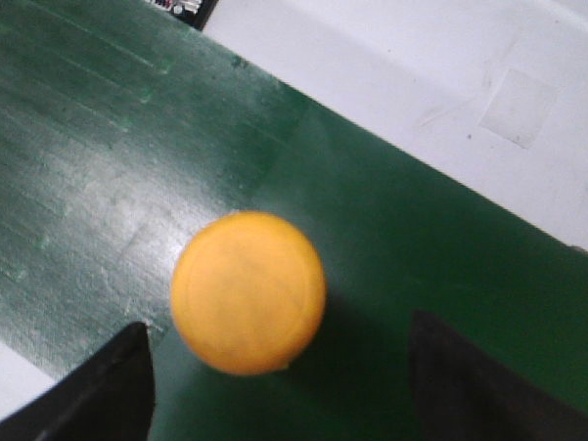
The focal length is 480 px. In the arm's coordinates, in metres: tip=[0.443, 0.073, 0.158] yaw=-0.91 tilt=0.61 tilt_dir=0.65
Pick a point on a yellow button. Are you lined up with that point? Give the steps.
Yellow button: pixel (248, 284)
Spot straight below the gripper: (287, 355)
Error right in the picture ≈ -0.009 m
Error up in the picture ≈ 0.016 m
Picture right, in the arm's axes = (cos(yaw), sin(yaw)) = (cos(-0.91), sin(-0.91)) = (0.614, -0.790)
Picture up, in the arm's axes = (-sin(yaw), cos(yaw)) = (0.790, 0.614)
Move = error right × picture right + error up × picture up = -0.009 × (0.614, -0.790) + 0.016 × (0.790, 0.614) = (0.007, 0.017) m
Goal = tip + move = (0.443, 0.073) + (0.007, 0.017) = (0.450, 0.090) m
Distance to move = √(0.007² + 0.017²) = 0.018 m
Lined up (within 0.02 m)? 0.018 < 0.02, so yes
